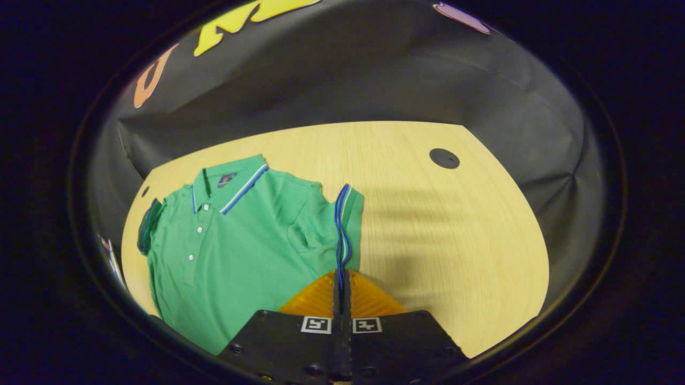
the point at (x=253, y=104) distance from viewpoint: 30.6 centimetres
more remote of the point at (x=377, y=145) and the point at (x=351, y=238): the point at (x=377, y=145)
distance camera to the point at (x=269, y=163): 26.4 centimetres
camera depth of the point at (x=418, y=215): 17.8 centimetres
the point at (x=267, y=142) ↔ the point at (x=269, y=163) distance: 8.8 centimetres
distance from the point at (x=351, y=238) to the point at (x=418, y=215): 7.9 centimetres
